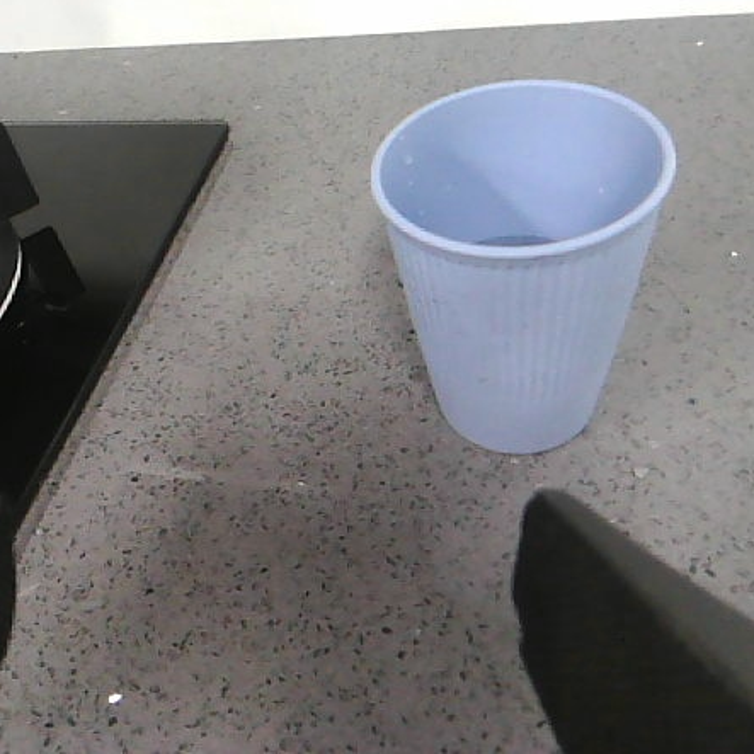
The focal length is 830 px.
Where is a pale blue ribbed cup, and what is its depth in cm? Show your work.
Pixel: (518, 191)
Endpoints: (442, 411), (552, 82)
Apparent size = sqrt((552 - 442)**2 + (411 - 82)**2) = 347 px
Real size ~ 11.4 cm
Depth = focal length * real size / apparent size = 830 * 11.4 / 347 = 27.3 cm
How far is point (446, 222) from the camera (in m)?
0.284
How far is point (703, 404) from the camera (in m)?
0.294
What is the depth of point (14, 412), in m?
0.349
